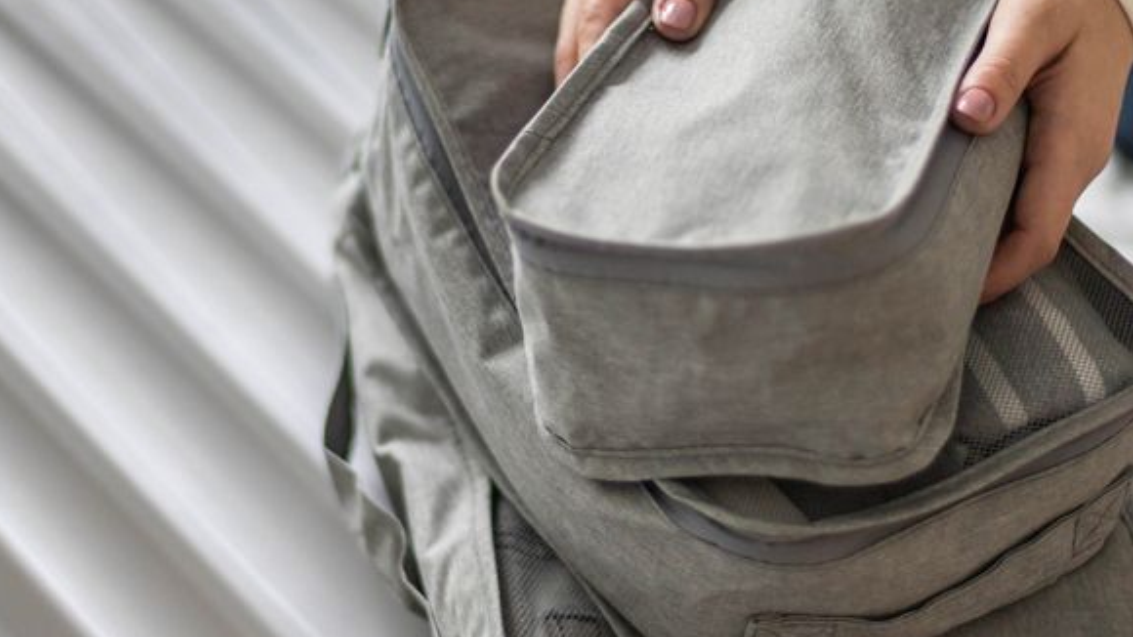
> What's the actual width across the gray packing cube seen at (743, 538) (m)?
0.233 m
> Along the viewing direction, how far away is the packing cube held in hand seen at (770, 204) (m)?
0.816 m
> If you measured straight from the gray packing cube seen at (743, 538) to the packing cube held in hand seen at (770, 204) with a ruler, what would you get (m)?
0.094 m
